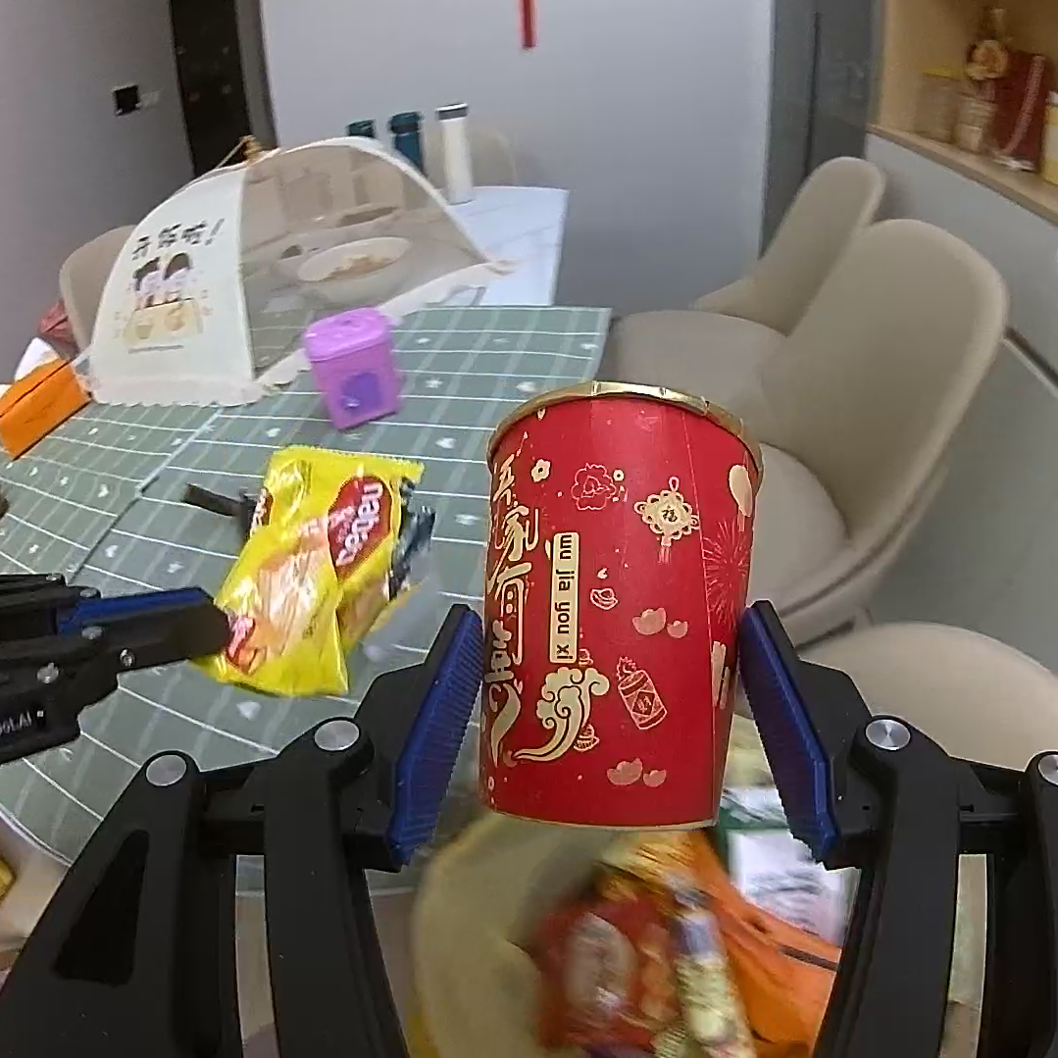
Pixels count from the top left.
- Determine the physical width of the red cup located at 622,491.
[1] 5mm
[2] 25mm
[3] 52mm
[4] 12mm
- [3]
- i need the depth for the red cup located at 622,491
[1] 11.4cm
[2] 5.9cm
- [1]
